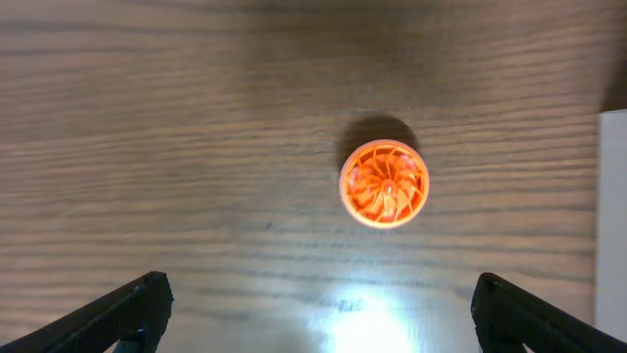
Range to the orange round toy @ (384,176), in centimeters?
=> 19 cm
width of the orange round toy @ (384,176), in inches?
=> 2 in
